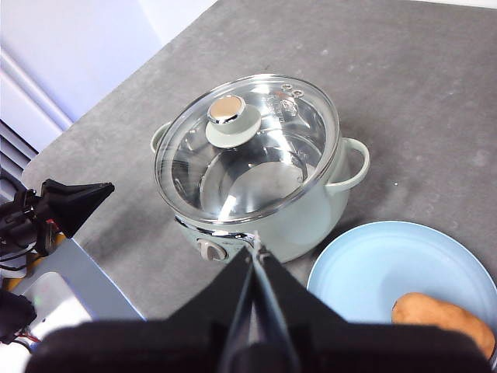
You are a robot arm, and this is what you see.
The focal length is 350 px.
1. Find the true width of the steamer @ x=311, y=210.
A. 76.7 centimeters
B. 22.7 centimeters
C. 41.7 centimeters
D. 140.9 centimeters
B
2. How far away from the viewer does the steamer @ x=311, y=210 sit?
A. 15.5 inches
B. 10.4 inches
A
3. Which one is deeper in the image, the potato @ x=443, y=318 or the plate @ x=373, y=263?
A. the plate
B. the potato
A
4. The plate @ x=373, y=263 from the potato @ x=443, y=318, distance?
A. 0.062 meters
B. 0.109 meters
B
